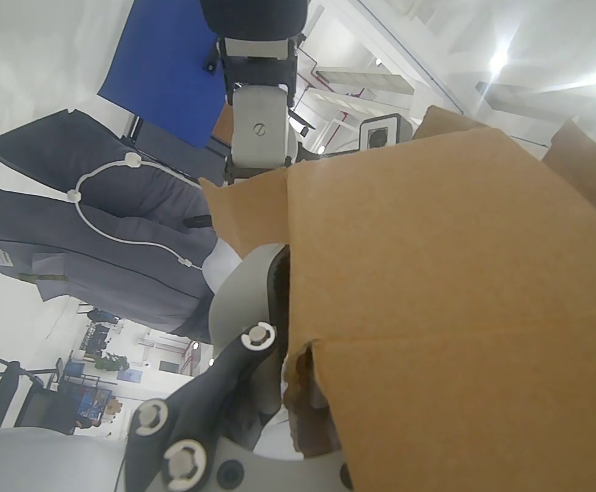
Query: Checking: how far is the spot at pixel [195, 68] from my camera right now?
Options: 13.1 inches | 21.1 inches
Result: 21.1 inches
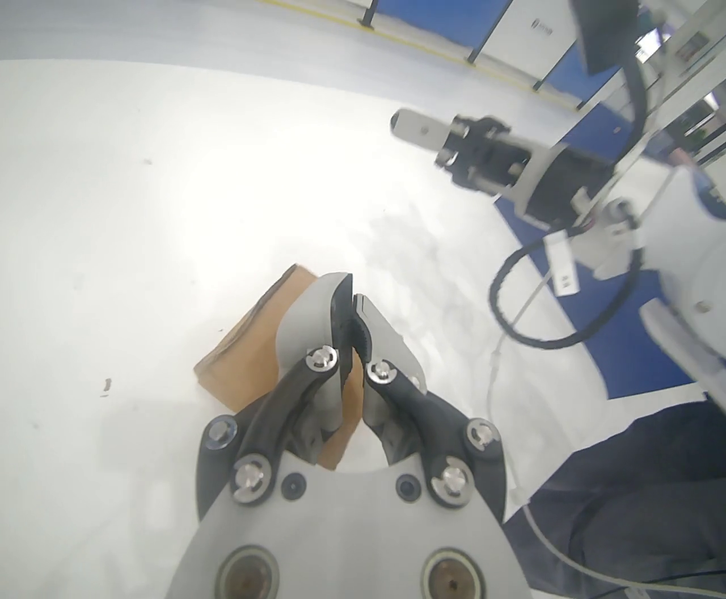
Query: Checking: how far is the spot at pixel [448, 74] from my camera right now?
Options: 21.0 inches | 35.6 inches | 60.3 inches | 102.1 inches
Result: 102.1 inches
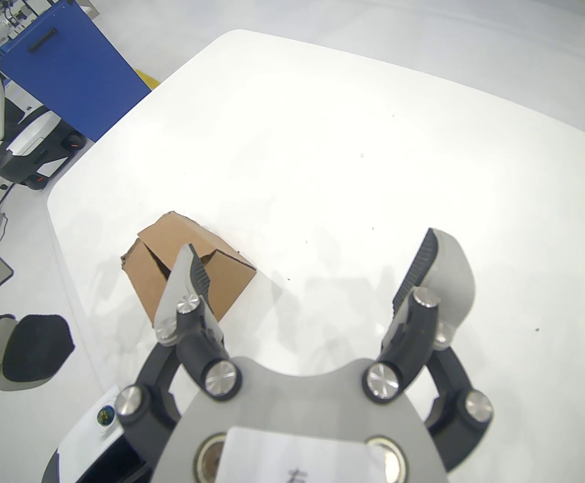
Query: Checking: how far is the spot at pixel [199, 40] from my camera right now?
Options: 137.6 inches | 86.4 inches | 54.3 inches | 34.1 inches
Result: 86.4 inches
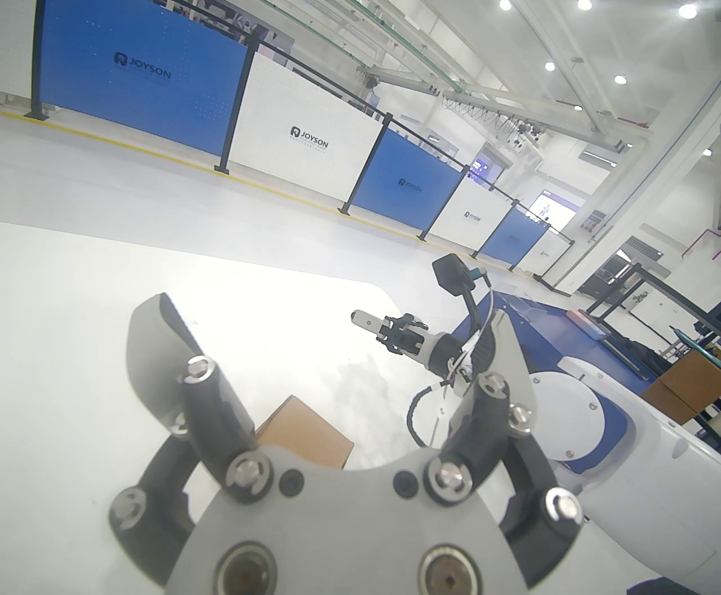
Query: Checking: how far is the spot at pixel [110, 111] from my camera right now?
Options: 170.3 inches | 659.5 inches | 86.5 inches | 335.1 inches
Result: 86.5 inches
